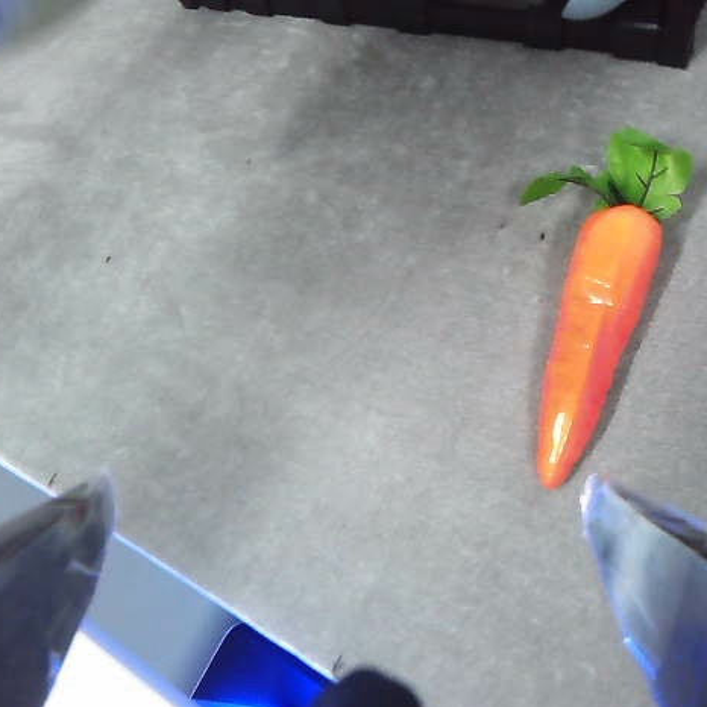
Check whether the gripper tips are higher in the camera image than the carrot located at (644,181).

no

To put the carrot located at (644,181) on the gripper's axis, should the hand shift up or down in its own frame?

up

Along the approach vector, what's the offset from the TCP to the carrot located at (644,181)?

0.236 metres

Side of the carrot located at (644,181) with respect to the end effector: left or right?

right

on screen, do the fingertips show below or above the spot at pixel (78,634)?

above

